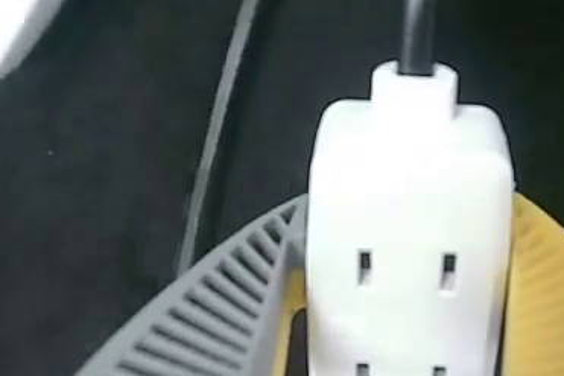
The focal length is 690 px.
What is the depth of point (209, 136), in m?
0.160
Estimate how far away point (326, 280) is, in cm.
11.0
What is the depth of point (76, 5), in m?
0.151
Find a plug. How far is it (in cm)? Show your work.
Location: (411, 188)
Edges: (308, 233), (510, 246)
Apparent size = sqrt((510 - 308)^2 + (246 - 233)^2) = 202 px
True size ≈ 3.2 cm
Distance = focal length * true size / apparent size = 690 * 3.2 / 202 = 10.9 cm
